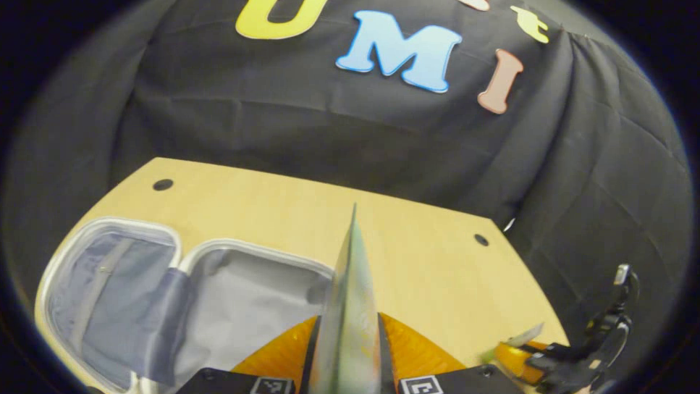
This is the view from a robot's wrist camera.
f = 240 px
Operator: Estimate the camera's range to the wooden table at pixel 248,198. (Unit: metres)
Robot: It's 0.500 m away.
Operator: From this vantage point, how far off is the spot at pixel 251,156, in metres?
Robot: 0.835 m, roughly.
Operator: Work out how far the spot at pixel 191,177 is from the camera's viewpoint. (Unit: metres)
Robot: It's roughly 0.514 m from the lens.
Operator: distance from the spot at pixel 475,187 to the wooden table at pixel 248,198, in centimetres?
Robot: 95.0 cm or so.
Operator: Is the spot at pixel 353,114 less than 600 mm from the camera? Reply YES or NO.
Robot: NO
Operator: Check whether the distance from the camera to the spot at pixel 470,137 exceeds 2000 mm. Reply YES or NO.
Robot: NO
